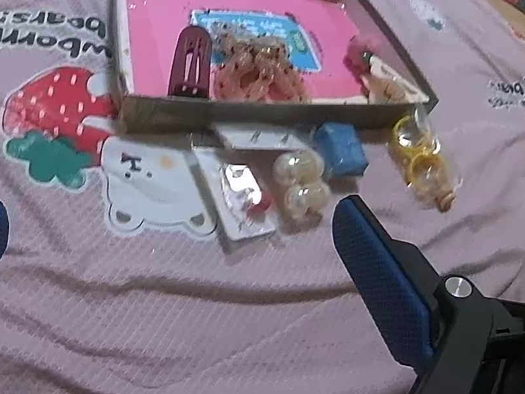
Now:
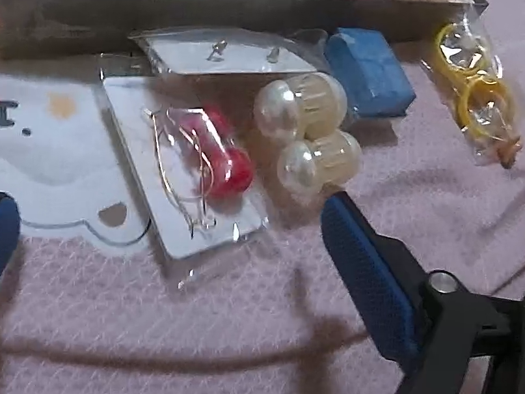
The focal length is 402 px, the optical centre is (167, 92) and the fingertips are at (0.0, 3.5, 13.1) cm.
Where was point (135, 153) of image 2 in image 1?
[212, 189]
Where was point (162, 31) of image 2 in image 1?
[223, 123]
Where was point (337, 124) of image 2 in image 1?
[317, 177]
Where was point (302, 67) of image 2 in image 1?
[300, 146]
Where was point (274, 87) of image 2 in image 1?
[284, 157]
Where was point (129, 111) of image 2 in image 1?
[207, 166]
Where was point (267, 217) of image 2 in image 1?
[278, 224]
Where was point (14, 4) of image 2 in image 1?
[142, 103]
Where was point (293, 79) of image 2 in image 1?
[294, 152]
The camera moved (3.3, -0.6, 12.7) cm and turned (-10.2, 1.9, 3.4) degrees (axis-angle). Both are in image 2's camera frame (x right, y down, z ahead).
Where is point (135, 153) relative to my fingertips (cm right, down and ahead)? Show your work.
In image 1: (212, 189)
Lens distortion: small
Without the rotation = (212, 189) rotated by (10.2, -1.9, -3.4) degrees = (201, 113)
Disparity in x = 201 - 135 = 66 px
Pixels from centre = 201 - 167 = 34 px
Depth = (focal length * move right - pixels from centre * move ahead) / disparity = (402 * 3.3 - 34 * 12.7) / 66 = (1326.6 - 431.8) / 66 = 894.8 / 66 = 13.6 cm
Right of the camera = (x - centre x) * depth / focal length = (135 - 167) * 13.6 / 402 = -1.1 cm
Down from the camera = (y - centre y) * depth / focal length = (153 - 92) * 13.6 / 402 = 2.1 cm
Offset = (right, down, depth) - fingertips = (-1.1, 2.1, 13.6) - (0.0, 3.5, 13.1) = (-1.1, -1.4, 0.5) cm
Between the fingers? maybe
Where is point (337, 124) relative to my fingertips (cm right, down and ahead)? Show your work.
In image 1: (317, 177)
Lens distortion: too large to triangulate
Depth by eye ~ 13.8 cm
Right of the camera ~ 6.2 cm
Down from the camera ~ 1.2 cm
Offset = (right, down, depth) - fingertips = (6.2, 1.2, 13.8) - (0.0, 3.5, 13.1) = (6.2, -2.3, 0.7) cm
Between the fingers? no
